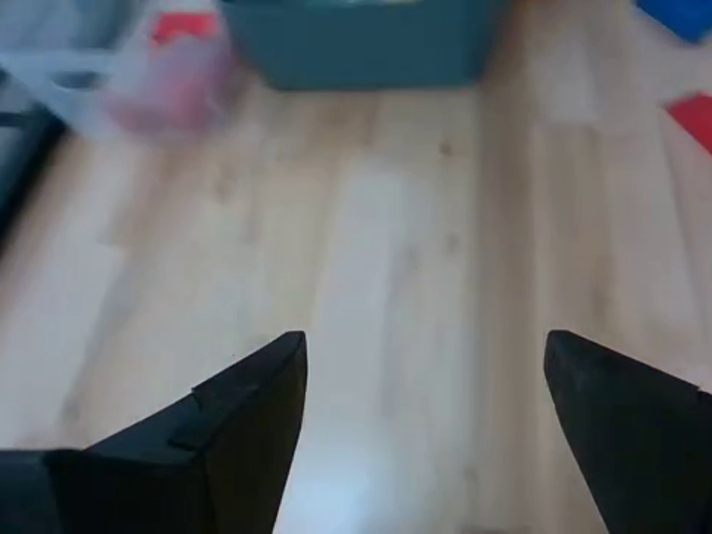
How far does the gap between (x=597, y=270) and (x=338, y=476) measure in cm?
18.7

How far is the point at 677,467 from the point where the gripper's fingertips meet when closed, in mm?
54

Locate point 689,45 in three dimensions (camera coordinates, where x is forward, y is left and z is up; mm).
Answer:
(354, -256, 171)

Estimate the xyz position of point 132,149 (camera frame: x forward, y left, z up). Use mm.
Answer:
(376, 170, 90)

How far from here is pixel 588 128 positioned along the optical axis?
1.075 ft

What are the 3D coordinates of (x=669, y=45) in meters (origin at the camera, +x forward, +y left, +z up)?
(0.356, -0.242, 0.171)

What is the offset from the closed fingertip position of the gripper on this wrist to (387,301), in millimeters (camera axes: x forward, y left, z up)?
(177, -3, -1)

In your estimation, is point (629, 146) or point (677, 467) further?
point (629, 146)

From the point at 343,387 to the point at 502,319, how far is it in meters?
0.098

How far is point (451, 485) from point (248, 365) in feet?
0.607

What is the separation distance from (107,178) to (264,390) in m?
0.342

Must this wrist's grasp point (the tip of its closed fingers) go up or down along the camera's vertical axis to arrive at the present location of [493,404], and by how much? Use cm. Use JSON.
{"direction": "down", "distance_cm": 5.2}

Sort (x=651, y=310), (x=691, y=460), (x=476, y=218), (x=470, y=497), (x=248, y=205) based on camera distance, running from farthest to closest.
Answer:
(x=248, y=205)
(x=476, y=218)
(x=651, y=310)
(x=470, y=497)
(x=691, y=460)

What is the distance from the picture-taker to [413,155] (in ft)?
1.105

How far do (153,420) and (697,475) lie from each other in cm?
7.3

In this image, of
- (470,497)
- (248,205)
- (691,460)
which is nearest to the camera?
(691,460)

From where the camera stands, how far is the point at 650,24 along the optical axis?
1.213 feet

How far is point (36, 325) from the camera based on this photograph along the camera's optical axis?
311 millimetres

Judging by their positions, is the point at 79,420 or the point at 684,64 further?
the point at 684,64

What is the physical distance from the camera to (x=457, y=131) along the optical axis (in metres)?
0.342

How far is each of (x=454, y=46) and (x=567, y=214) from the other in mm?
134

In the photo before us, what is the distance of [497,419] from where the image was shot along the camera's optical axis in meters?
0.245

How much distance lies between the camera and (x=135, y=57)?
0.309m

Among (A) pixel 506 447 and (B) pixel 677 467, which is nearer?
(B) pixel 677 467

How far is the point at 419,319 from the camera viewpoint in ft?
0.911

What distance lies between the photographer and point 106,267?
326mm

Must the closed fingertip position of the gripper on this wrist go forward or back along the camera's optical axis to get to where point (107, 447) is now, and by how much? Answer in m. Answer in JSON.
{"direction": "back", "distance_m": 0.048}
